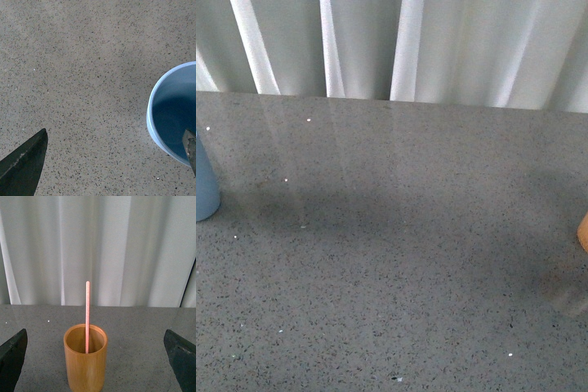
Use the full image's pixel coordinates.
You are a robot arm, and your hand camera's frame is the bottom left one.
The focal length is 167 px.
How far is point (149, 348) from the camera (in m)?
0.46
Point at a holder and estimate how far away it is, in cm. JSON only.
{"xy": [84, 365], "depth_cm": 29.3}
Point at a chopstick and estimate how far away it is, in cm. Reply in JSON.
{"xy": [87, 315], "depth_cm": 34.0}
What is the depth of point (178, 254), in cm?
53.4
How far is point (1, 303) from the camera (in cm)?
67.9
